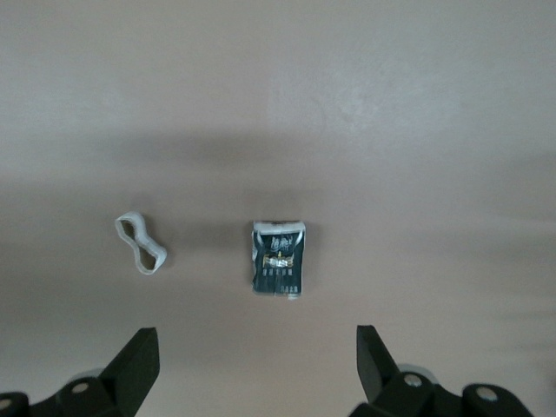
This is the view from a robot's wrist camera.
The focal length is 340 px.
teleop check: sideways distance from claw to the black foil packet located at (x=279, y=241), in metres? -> Right by 0.012 m.
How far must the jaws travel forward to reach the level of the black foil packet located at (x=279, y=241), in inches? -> 7.4 in.
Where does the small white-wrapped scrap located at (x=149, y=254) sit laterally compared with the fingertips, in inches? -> Left by 5.3 in.
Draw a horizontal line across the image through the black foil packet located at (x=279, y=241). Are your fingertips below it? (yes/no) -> Yes.
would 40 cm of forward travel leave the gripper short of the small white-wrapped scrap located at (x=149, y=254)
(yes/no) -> No.
